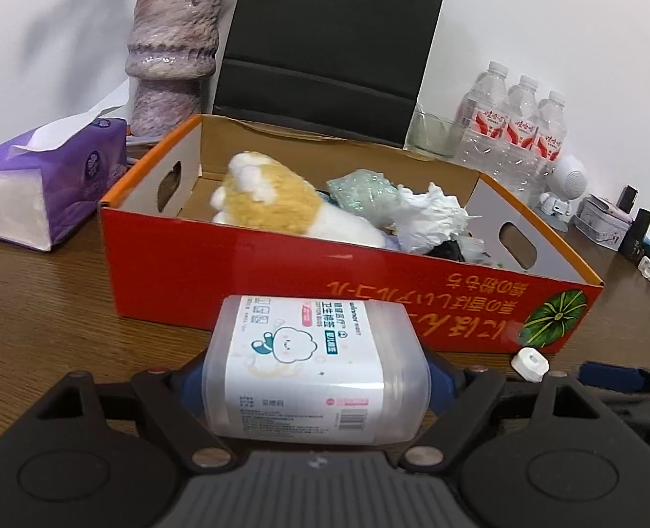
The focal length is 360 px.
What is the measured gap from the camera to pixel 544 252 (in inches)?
11.12

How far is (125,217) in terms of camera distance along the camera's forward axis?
14.9 cm

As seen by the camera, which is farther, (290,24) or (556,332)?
(290,24)

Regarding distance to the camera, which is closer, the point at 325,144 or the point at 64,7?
the point at 325,144

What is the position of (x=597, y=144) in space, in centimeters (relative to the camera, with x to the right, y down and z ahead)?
(54.1, -23.5, 54.2)

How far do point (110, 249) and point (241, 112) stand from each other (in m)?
0.328

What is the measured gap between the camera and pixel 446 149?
1.711 feet

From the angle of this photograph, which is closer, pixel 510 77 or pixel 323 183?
pixel 323 183

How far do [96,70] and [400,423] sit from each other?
27.18 inches

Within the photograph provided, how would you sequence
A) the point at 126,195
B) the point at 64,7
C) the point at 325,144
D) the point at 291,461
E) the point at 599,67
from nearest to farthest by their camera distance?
the point at 291,461
the point at 126,195
the point at 325,144
the point at 64,7
the point at 599,67

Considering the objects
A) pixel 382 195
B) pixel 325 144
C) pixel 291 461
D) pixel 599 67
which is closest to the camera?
pixel 291 461

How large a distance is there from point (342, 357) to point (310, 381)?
1.5 centimetres

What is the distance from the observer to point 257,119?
436mm

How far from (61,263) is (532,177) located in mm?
658

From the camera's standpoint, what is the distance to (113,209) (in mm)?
147

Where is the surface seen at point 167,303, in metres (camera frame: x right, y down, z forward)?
(-0.085, 0.022, 0.183)

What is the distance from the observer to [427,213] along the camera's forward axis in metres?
0.236

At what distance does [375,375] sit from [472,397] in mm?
42

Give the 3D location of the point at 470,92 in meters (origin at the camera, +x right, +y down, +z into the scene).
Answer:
(0.233, -0.273, 0.502)

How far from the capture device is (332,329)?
0.453ft

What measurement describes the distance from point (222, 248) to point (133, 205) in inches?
2.79

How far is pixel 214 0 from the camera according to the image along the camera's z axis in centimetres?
37.4

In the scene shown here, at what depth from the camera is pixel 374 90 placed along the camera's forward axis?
16.45 inches
